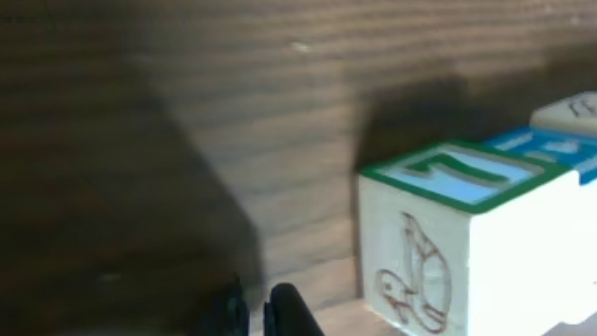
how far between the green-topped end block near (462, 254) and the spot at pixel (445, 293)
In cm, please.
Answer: Roughly 1.0 centimetres
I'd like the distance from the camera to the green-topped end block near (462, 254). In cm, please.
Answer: Roughly 9.3 centimetres
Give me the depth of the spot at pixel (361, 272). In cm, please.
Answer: Roughly 12.1 centimetres
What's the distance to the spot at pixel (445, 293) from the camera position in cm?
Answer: Roughly 9.9 centimetres
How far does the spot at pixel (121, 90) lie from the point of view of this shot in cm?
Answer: Roughly 7.9 centimetres
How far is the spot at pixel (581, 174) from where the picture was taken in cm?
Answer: Roughly 11.1 centimetres
